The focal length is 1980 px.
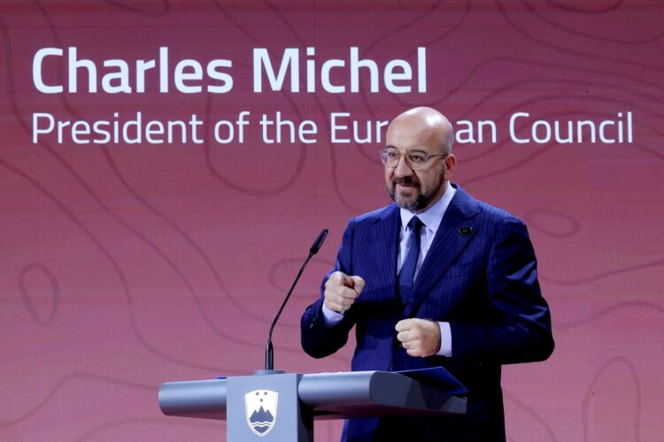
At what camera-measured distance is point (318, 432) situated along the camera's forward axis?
26.1 ft

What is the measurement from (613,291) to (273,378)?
4369 mm

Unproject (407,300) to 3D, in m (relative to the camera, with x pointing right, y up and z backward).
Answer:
(0.19, -0.20, -5.07)

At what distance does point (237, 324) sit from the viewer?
809cm

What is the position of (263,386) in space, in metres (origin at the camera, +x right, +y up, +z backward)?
(-0.13, -0.33, -3.88)

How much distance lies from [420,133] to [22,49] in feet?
11.3

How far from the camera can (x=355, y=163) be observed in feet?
27.1

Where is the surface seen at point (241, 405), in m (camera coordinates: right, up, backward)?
(-0.18, -0.37, -3.92)

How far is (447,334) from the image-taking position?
15.5 ft

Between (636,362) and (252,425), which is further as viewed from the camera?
(636,362)

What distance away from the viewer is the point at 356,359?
16.9 ft

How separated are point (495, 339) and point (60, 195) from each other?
372cm

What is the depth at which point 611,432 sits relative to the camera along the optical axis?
7.88m

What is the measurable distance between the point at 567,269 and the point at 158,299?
1.68 meters

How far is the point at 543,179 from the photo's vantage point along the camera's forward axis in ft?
26.8

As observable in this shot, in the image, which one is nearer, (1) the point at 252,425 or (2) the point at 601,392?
(1) the point at 252,425

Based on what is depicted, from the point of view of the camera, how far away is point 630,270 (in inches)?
318

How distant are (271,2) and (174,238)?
3.63 ft

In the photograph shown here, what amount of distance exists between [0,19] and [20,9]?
97mm

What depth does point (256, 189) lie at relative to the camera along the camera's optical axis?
8.23 m
